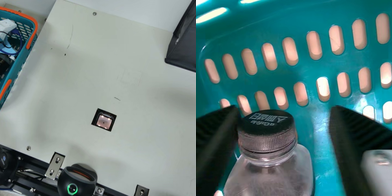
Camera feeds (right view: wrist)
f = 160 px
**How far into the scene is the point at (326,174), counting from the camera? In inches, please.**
About 6.7 in.

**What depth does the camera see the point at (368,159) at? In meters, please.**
About 0.065 m.

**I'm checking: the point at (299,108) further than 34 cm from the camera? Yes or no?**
No.

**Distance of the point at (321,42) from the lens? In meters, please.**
About 0.127 m.

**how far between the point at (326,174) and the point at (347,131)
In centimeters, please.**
About 10.1 cm.

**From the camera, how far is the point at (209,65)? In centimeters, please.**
About 13.8 cm.

